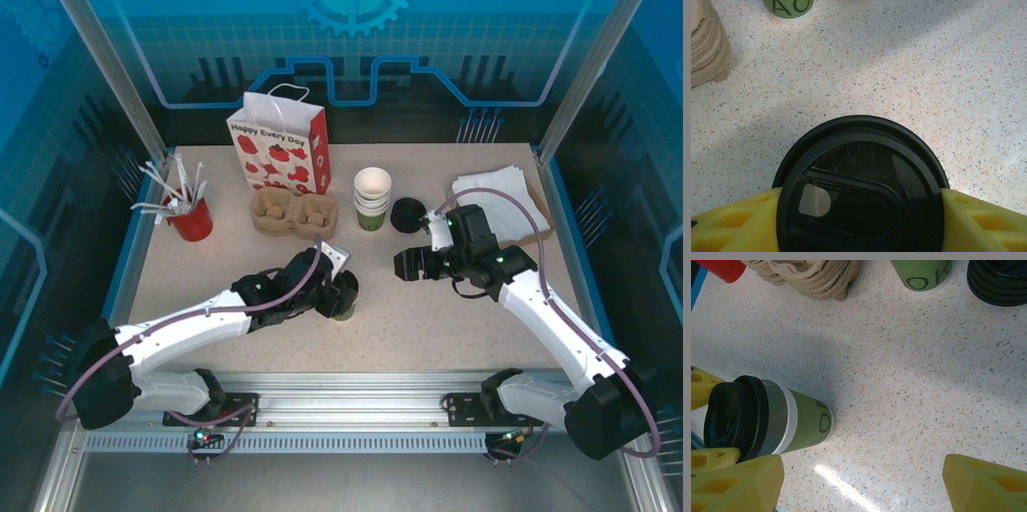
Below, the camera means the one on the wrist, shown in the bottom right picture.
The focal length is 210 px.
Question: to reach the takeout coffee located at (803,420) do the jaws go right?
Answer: no

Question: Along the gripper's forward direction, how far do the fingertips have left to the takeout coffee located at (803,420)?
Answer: The takeout coffee located at (803,420): 11.3 cm.

